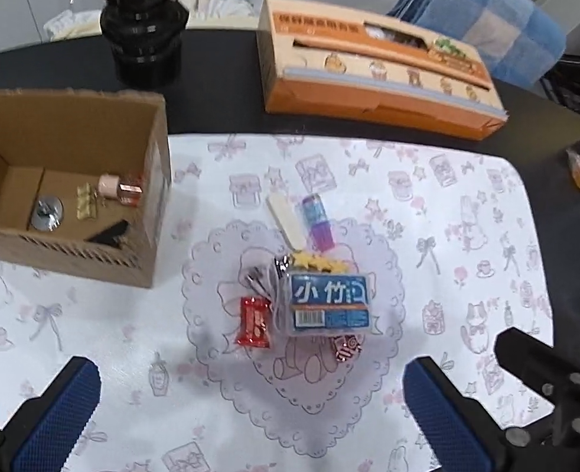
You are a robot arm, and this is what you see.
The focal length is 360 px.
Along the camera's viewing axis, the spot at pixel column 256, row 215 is 35.9 cm out.
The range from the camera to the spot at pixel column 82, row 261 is 21.9 cm.
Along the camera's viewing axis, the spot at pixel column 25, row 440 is 5.9 cm out.
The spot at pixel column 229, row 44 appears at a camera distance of 41.8 cm.
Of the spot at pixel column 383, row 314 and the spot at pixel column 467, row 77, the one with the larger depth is the spot at pixel column 467, row 77.
